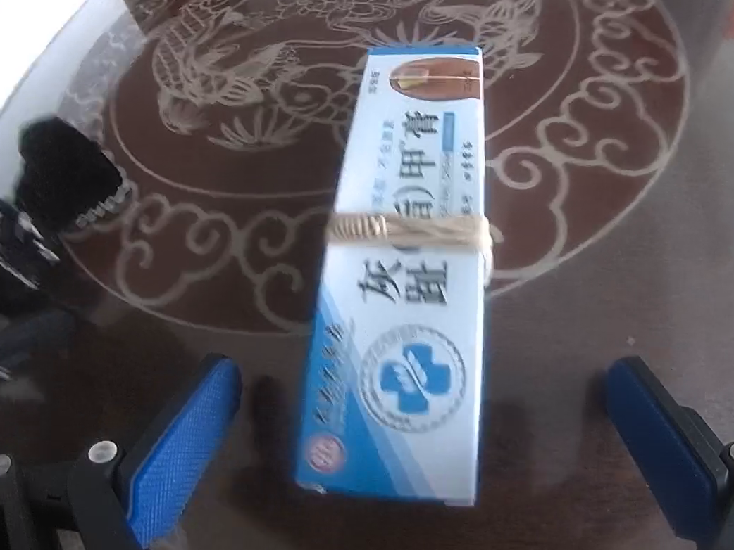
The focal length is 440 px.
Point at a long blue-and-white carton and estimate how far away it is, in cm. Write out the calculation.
Pixel: (404, 285)
Opposite edges: (322, 266), (489, 278)
Size in pixels = √((489 − 322)² + (278 − 266)²) = 167 px
Actual size ≈ 4.0 cm
Depth = focal length × actual size / size in pixels = 440 × 4.0 / 167 = 10.5 cm
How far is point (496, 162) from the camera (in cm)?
14.5
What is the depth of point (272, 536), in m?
0.095
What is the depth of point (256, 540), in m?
0.094
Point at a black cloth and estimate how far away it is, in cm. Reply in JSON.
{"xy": [53, 188], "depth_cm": 13.3}
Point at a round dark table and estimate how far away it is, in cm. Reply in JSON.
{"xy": [728, 243], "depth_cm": 12.4}
